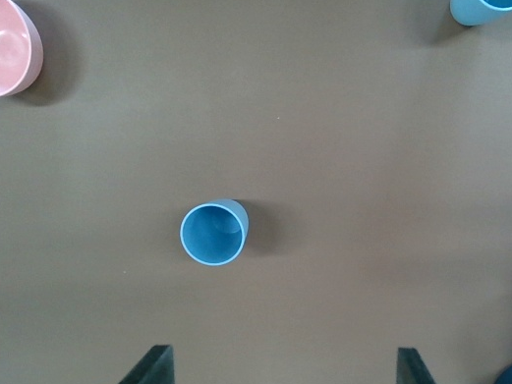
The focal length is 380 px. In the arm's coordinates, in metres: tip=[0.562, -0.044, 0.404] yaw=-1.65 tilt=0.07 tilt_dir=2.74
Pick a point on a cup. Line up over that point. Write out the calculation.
Cup: at (214, 229)
Going straight down, the gripper lands at: (310, 208)
Gap right in the picture ≈ -0.139 m
Gap up in the picture ≈ -0.027 m
Picture right, in the arm's axes = (cos(yaw), sin(yaw)) = (cos(-1.65), sin(-1.65)) = (-0.079, -0.997)
Picture up, in the arm's axes = (-sin(yaw), cos(yaw)) = (0.997, -0.079)
Move = gap right × picture right + gap up × picture up = -0.139 × (-0.079, -0.997) + (-0.027) × (0.997, -0.079) = (-0.016, 0.141) m
Target = tip + move = (0.562, -0.044) + (-0.016, 0.141) = (0.546, 0.097) m
Distance to move = √((-0.016)² + 0.141²) = 0.142 m
Already lined up (within 0.02 m)? 0.142 ≥ 0.02, so no
